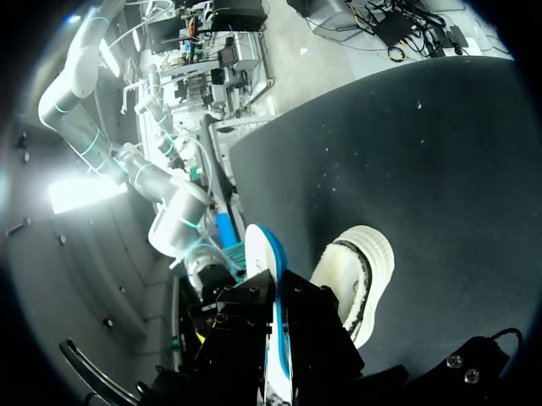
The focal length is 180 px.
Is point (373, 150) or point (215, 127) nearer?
point (373, 150)

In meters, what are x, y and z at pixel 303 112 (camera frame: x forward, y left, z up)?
(0.218, -0.037, 0.131)

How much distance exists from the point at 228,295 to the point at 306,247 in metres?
0.27

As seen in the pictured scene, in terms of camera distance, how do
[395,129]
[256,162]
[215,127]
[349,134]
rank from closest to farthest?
[395,129]
[349,134]
[256,162]
[215,127]

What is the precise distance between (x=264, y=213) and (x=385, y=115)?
1.350ft

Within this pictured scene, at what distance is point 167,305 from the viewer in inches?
126.41

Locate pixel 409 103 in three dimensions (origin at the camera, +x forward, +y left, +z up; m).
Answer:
(0.094, -0.106, 0.083)

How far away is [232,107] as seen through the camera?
2.64 m

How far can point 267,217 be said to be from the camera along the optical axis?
48.5 cm

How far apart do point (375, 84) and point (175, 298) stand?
5.09 metres

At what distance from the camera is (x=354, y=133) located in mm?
160

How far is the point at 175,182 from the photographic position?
0.36 metres

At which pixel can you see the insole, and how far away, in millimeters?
[269,255], 114 millimeters

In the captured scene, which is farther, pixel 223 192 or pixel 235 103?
pixel 235 103

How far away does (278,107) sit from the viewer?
1.54m

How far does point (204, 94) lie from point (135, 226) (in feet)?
11.85

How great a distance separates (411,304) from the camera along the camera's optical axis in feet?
0.45

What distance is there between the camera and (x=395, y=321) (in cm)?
16.1
